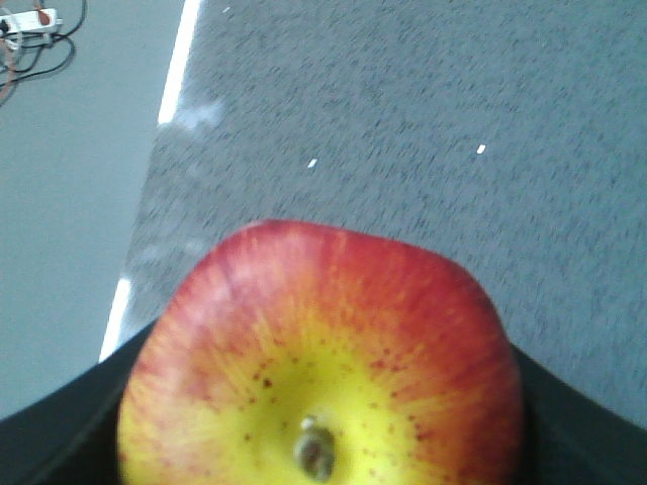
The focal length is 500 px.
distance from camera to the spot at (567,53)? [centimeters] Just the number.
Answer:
45.6
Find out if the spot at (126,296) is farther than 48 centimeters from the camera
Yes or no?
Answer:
No
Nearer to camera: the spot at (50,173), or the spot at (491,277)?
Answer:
spot at (491,277)
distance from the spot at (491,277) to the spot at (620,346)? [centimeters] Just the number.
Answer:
9.1
